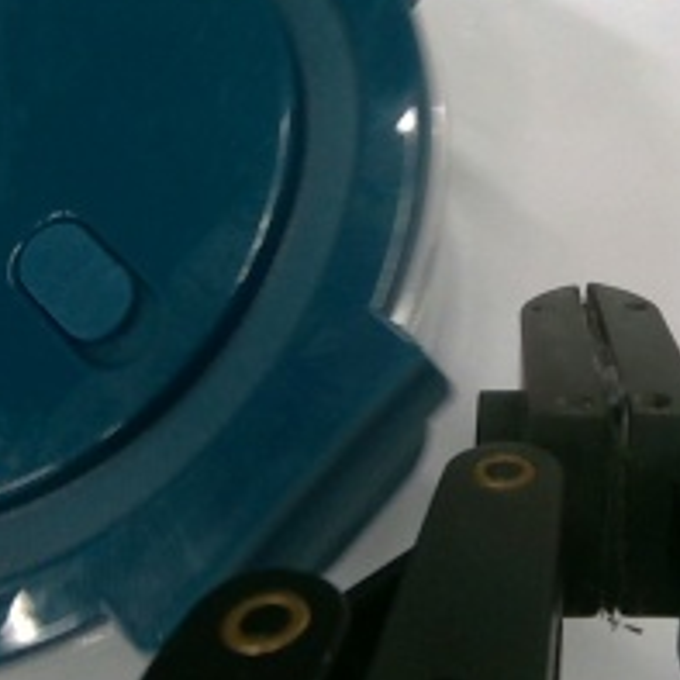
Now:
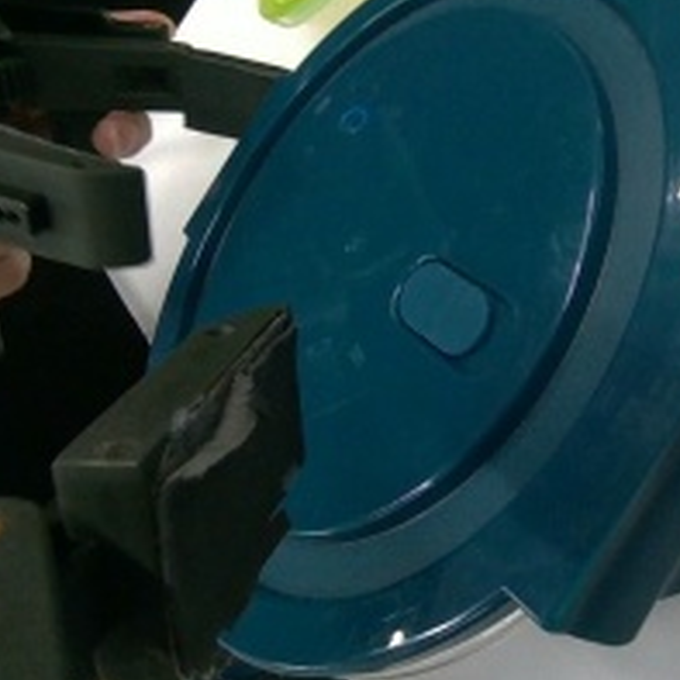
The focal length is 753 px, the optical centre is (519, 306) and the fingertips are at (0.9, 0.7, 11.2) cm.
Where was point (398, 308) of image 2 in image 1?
[17, 269]
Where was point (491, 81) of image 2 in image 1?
[172, 23]
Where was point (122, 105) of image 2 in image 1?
out of view
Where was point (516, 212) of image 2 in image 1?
[181, 190]
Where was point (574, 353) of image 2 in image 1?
[222, 365]
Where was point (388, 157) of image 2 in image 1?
[31, 61]
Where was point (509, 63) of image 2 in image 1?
[197, 10]
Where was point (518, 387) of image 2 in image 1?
[154, 392]
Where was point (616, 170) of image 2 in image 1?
[298, 176]
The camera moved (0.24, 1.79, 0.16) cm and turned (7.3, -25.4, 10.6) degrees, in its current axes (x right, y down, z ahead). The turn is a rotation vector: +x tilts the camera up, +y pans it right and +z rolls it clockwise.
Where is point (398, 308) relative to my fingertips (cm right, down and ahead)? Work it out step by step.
Match in image 1: (17, 269)
Lens distortion: small
With the camera's turn undone = (17, 269) rotated by (-7.3, 25.4, -10.6) degrees = (416, 415)
Parallax in y = 415 - 308 = 107 px
Pixels from centre = 415 - 306 = 109 px
Depth = (focal length * move down - pixels from centre * move ahead) / parallax = (753 * 1.79 - 109 * 0.16) / 107 = (1347.87 - 17.44) / 107 = 1330.43 / 107 = 12.4 cm
Right of the camera = (x - centre x) * depth / focal length = (398 - 519) * 12.4 / 753 = -2.0 cm
Down from the camera = (y - centre y) * depth / focal length = (308 - 306) * 12.4 / 753 = 0.0 cm
From the fingertips = (right, down, depth) - fingertips = (-2.0, 0.0, 12.4) - (0.9, 0.7, 11.2) = (-2.9, -0.7, 1.2) cm
Between the fingers? maybe
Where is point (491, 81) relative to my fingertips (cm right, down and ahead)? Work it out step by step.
Match in image 1: (172, 23)
Lens distortion: small
With the camera's turn undone = (172, 23) rotated by (-7.3, 25.4, -10.6) degrees = (500, 181)
Parallax in y = 181 - 81 = 100 px
Pixels from centre = 181 - 306 = -125 px
Depth = (focal length * move down - pixels from centre * move ahead) / parallax = (753 * 1.79 - (-125) * 0.16) / 100 = (1347.87 - (-20)) / 100 = 1367.87 / 100 = 13.7 cm
Right of the camera = (x - centre x) * depth / focal length = (491 - 519) * 13.7 / 753 = -0.5 cm
Down from the camera = (y - centre y) * depth / focal length = (81 - 306) * 13.7 / 753 = -4.1 cm
From the fingertips = (right, down, depth) - fingertips = (-0.5, -4.1, 13.7) - (0.9, 0.7, 11.2) = (-1.4, -4.8, 2.5) cm
Between the fingers? no
